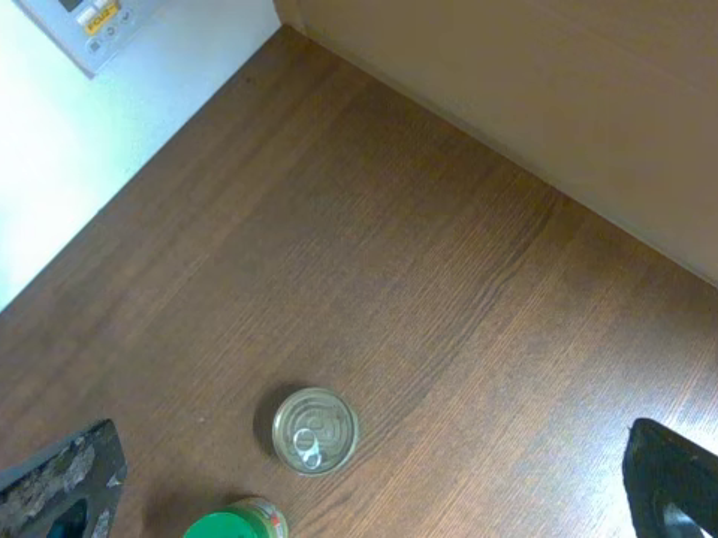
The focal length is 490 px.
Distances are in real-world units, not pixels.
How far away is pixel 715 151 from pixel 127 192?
578 millimetres

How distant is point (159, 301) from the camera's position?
1.730 feet

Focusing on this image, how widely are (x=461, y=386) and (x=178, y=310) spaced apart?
0.303 metres

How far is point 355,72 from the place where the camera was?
1.929 feet

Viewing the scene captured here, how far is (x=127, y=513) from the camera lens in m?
0.465

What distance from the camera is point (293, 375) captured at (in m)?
0.486

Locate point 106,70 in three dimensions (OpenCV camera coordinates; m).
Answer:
(-0.241, -0.190, 0.469)

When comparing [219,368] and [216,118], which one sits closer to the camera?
[219,368]

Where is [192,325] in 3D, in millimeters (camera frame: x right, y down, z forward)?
(-174, 59, 515)

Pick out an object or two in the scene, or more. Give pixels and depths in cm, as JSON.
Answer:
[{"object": "pale beige panel", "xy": [621, 103], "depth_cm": 36.9}]

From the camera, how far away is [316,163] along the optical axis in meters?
0.556

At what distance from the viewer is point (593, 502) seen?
42.0 cm

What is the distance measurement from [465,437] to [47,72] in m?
0.494

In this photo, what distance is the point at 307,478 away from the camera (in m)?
0.455

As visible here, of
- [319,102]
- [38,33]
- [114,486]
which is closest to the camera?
[114,486]

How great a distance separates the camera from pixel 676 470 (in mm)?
71

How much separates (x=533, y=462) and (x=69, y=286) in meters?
0.515

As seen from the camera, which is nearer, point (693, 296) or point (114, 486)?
point (114, 486)
